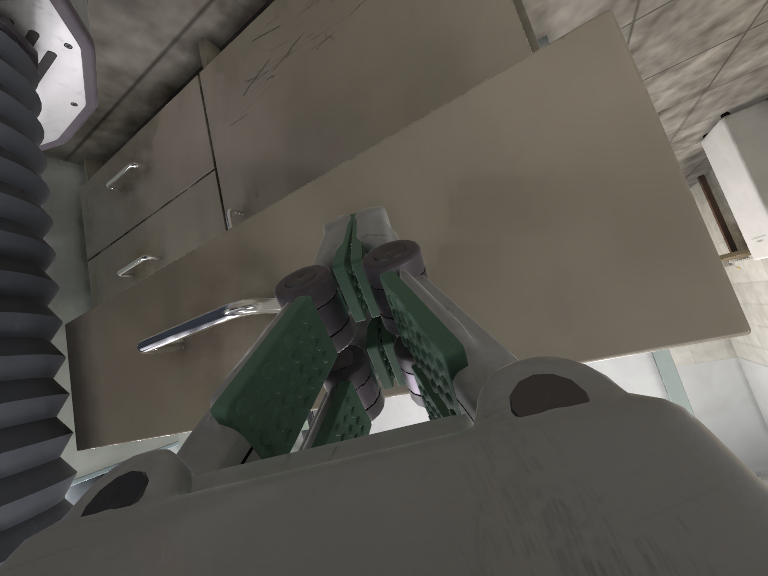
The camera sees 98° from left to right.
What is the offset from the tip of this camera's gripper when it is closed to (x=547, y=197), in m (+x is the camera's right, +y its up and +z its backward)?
(0.079, 0.040, -0.023)

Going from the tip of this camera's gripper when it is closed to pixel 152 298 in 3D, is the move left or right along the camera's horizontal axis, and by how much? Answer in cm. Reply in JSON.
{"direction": "left", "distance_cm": 20.6}

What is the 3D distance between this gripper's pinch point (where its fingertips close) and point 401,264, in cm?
5.1

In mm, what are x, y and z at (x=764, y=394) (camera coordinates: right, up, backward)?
(3740, -1047, -3286)

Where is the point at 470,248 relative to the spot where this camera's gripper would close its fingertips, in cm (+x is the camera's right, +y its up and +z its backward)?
(4.8, 1.9, -3.9)

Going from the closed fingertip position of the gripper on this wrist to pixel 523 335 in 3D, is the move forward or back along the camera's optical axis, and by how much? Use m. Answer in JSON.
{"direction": "forward", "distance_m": 0.027}

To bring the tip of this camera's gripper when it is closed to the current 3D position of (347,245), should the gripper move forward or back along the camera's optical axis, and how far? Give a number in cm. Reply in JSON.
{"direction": "back", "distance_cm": 2.6}

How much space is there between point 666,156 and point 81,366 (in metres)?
0.52

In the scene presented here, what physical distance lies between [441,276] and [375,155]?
83 millimetres

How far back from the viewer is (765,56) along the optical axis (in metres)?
1.36

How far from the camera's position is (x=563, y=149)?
150 millimetres

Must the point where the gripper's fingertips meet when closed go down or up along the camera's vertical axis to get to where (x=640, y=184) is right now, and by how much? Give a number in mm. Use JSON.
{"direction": "up", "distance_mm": 41}

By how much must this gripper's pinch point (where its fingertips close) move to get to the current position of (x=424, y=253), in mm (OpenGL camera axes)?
(26, 18, -51)

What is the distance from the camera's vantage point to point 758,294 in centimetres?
280.1

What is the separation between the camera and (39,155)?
1.324 feet

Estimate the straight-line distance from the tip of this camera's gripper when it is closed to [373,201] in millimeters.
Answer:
83

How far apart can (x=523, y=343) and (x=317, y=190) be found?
0.15 metres

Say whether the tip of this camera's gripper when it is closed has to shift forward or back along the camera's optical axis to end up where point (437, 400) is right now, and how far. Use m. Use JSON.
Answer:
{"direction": "back", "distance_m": 0.048}

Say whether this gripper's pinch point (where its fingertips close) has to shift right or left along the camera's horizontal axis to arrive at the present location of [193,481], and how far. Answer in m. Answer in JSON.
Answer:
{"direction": "left", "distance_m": 0.023}

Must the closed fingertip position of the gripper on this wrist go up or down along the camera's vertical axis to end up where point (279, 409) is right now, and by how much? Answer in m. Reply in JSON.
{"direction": "down", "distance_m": 0.025}
